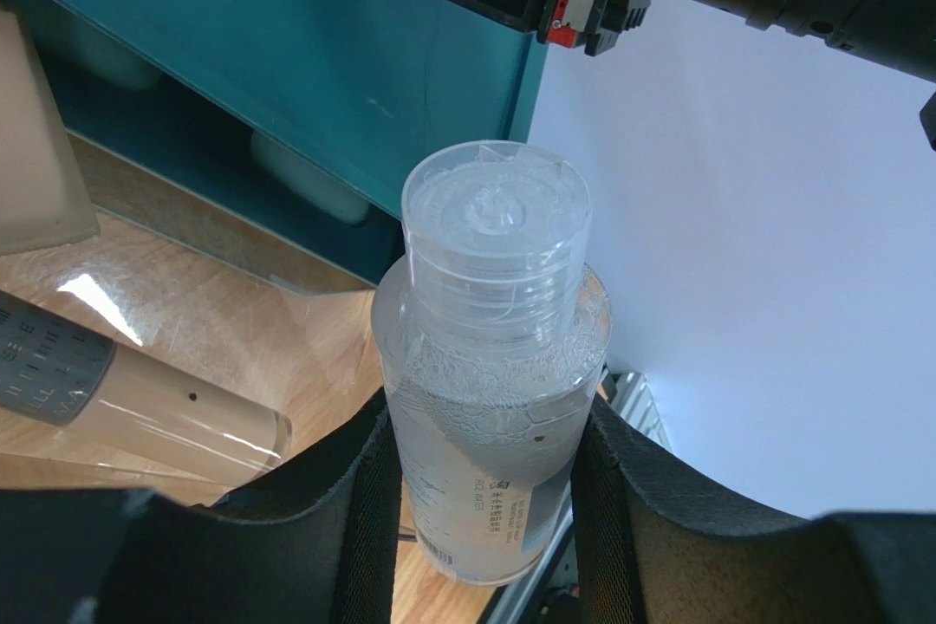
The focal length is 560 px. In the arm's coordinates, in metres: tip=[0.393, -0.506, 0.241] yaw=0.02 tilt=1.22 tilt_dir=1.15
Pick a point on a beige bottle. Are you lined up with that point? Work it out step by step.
Beige bottle: pixel (18, 358)
Spot straight below the gripper: (169, 389)
Gap right in the picture: about -0.081 m
Gap up in the picture: about 0.007 m
Picture right, in the arm's axes = (cos(yaw), sin(yaw)) = (cos(0.02), sin(0.02)) = (1.000, 0.020)
Picture up, in the arm's axes = (-sin(yaw), cos(yaw)) = (-0.020, 1.000)
Move = gap right * picture right + gap up * picture up = -0.081 * (1.000, 0.020) + 0.007 * (-0.020, 1.000) = (-0.081, 0.005) m
Goal = tip + move = (0.393, -0.506) + (-0.081, 0.005) = (0.312, -0.501) m
Length of the move = sqrt((-0.081)^2 + 0.005^2) = 0.081 m
Lined up (within 0.02 m)? 0.081 >= 0.02, so no
